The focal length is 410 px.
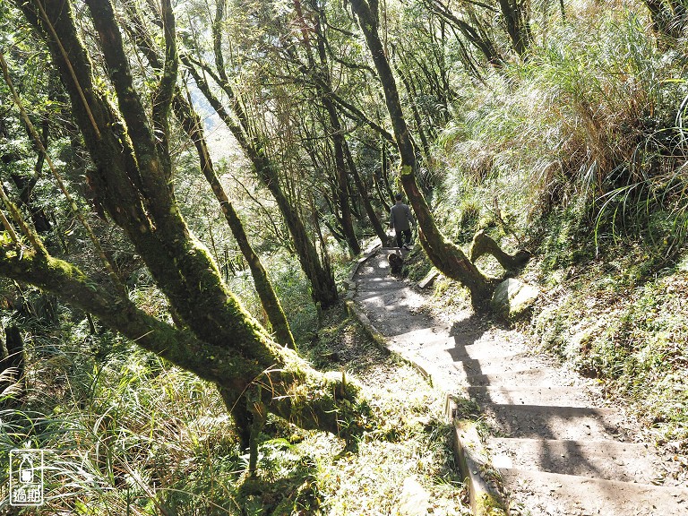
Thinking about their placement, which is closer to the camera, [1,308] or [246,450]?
[246,450]

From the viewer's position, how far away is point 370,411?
4621 millimetres

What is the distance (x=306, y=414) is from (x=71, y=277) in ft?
8.38

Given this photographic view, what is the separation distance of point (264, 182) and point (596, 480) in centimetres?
789

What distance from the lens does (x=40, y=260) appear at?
3.14m

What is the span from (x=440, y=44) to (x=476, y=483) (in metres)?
19.3

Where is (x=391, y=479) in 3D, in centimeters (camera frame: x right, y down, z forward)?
(42, 196, 366)

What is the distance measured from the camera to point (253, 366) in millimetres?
4145

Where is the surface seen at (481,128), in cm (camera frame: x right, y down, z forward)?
(268, -252, 807)

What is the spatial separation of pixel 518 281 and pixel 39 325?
916 cm

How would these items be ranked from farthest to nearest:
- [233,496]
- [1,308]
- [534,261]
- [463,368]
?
[1,308]
[534,261]
[463,368]
[233,496]

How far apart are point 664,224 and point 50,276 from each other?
229 inches

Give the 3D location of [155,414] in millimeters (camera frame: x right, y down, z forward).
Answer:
(-1986, 1646, 4359)

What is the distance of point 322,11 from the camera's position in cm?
1309

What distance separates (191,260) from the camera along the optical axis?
13.8ft

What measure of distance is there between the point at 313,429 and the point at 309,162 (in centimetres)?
1502

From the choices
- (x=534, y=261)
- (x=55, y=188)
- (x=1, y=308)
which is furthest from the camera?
(x=55, y=188)

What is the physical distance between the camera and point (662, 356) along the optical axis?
3.70 meters

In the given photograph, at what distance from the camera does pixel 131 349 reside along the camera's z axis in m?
6.60

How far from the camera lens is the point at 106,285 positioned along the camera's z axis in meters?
10.1

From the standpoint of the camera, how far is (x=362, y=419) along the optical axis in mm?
4547

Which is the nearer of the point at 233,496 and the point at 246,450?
the point at 233,496

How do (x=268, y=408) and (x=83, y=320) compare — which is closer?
(x=268, y=408)
